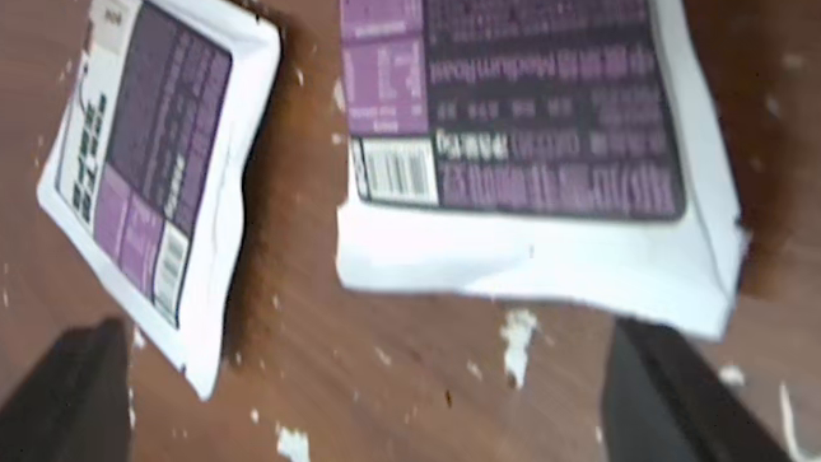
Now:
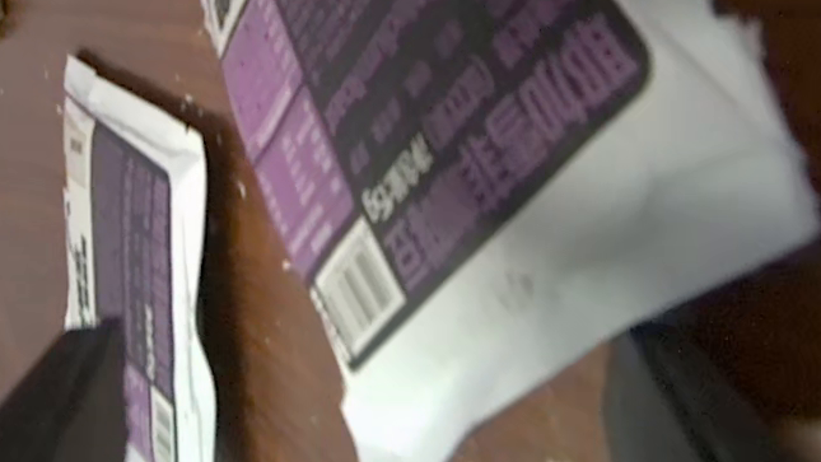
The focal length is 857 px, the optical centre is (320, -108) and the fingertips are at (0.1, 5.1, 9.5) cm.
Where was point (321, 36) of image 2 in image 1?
[452, 20]
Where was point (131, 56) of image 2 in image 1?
out of view
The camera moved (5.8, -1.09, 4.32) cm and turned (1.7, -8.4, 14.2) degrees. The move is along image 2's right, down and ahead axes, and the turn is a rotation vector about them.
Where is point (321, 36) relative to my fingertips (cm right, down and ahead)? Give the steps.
Same point in image 1: (452, 20)
Lens distortion: small
With the camera's turn undone = (452, 20) rotated by (-1.7, 8.4, -14.2) degrees = (616, -3)
Disparity in x = 616 - 321 = 295 px
Pixels from centre = 616 - 320 = 296 px
Depth = (focal length × move right - pixels from centre × move ahead) / disparity = (857 × 5.8 - 296 × 4.32) / 295 = (4970.6 - 1278.72) / 295 = 3691.88 / 295 = 12.5 cm
Right of the camera = (x - centre x) × depth / focal length = (321 - 320) × 12.5 / 857 = 0.0 cm
Down from the camera = (y - centre y) × depth / focal length = (36 - (-108)) × 12.5 / 857 = 2.1 cm
From the fingertips = (right, down, depth) - fingertips = (0.0, 2.1, 12.5) - (0.1, 5.1, 9.5) = (-0.1, -3.0, 3.0) cm
Would closing now pinch that exact spot? no
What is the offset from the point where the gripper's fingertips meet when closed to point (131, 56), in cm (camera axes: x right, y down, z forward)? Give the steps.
Same point in image 1: out of view, so can't triangulate
Estimated depth ≈ 24.0 cm
Right of the camera ≈ -5.3 cm
Down from the camera ≈ 4.3 cm
From the fingertips = (right, down, depth) - fingertips = (-5.3, 4.3, 24.0) - (0.1, 5.1, 9.5) = (-5.4, -0.8, 14.5) cm
Would closing now pinch that exact spot? no
